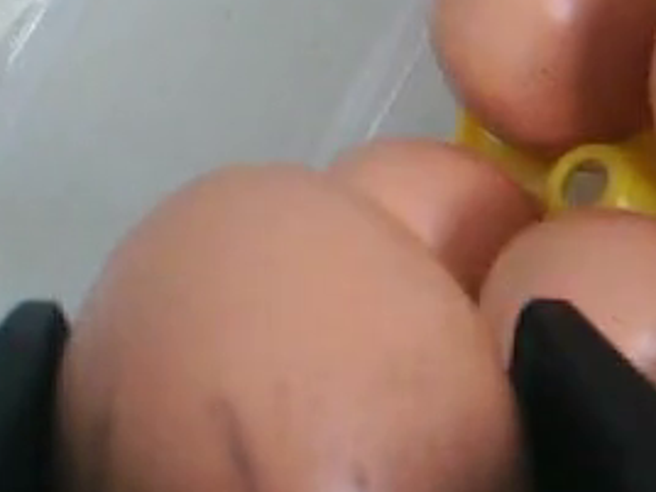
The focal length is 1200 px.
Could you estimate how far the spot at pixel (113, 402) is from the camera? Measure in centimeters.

9.2 cm.

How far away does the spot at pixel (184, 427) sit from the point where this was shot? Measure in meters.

0.087 m.

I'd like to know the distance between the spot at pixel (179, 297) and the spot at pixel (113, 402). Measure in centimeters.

0.9 cm.

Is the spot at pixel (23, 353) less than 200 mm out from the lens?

Yes.

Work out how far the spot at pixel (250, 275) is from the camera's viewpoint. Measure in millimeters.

92 mm.

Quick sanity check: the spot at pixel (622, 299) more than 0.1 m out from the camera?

Yes.

